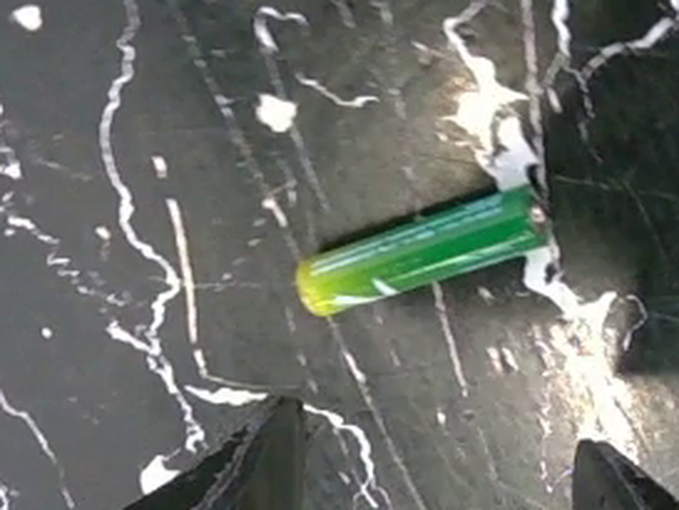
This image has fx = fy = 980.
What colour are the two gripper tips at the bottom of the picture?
The gripper tips are black.
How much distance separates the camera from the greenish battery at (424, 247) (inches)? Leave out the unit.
6.2
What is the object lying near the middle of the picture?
A cylindrical battery
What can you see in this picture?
A green and yellow cylinder that looks like a battery lies on a dark, marble-patterned surface with white veins, with two dark gripper tips at the bottom edge.
